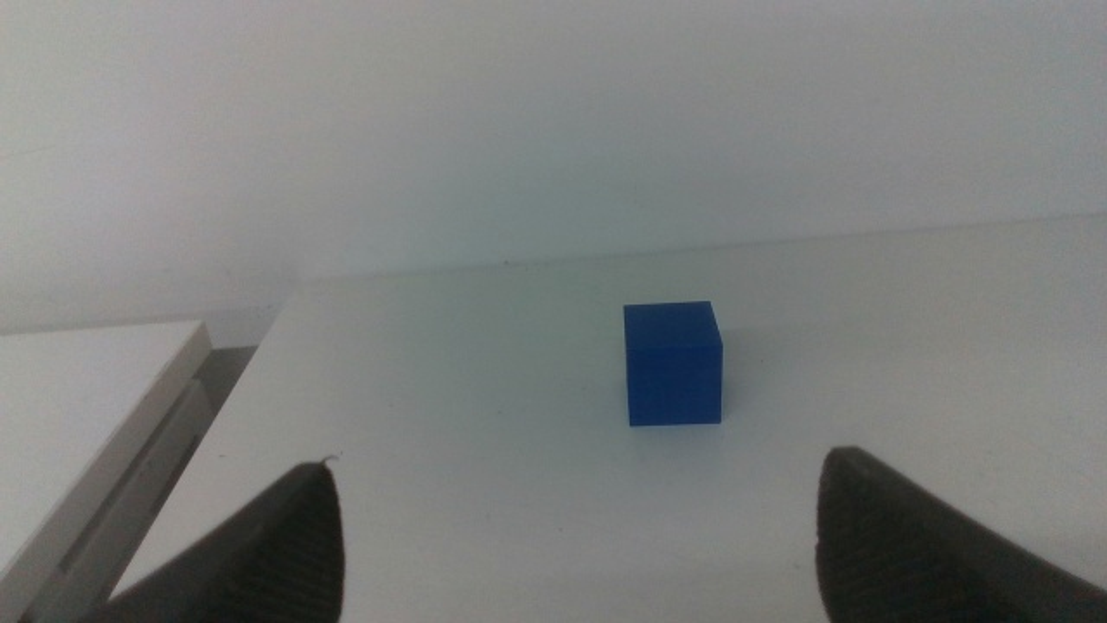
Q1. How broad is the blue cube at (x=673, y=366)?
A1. roughly 1.9 in

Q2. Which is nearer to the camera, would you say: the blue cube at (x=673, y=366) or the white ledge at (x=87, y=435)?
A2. the blue cube

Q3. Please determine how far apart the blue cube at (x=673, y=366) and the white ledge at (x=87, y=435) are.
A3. roughly 13.9 in

